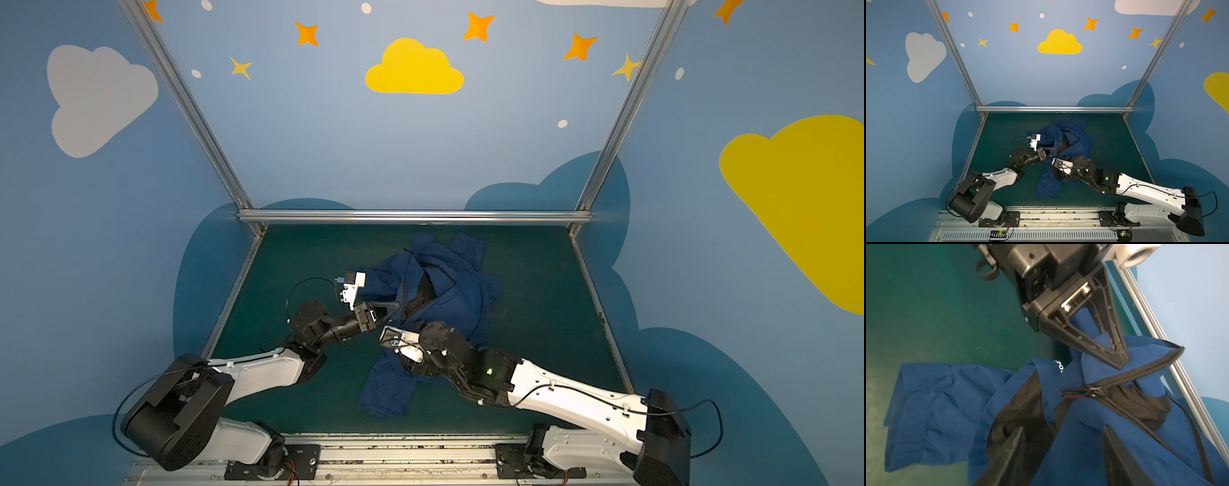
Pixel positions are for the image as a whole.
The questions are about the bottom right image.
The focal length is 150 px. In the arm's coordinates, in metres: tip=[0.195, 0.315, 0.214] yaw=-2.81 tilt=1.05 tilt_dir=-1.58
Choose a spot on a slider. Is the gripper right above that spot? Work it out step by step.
Slider: at (1095, 390)
Going straight down, the gripper lands at: (1000, 434)
Error right in the image ≈ 0.044 m
Error up in the image ≈ 0.032 m
Image right, in the arm's axes = (cos(yaw), sin(yaw)) = (cos(-2.81), sin(-2.81)) = (-0.946, -0.326)
Image up, in the arm's axes = (-sin(yaw), cos(yaw)) = (0.326, -0.946)
Move = error right × image right + error up × image up = 0.044 × (-0.946, -0.326) + 0.032 × (0.326, -0.946) = (-0.031, -0.045) m
Target = tip + move = (0.195, 0.315) + (-0.031, -0.045) = (0.164, 0.270) m
Length of the move = √((-0.031)² + (-0.045)²) = 0.055 m
Lined up (within 0.02 m)? 0.055 ≥ 0.02, so no
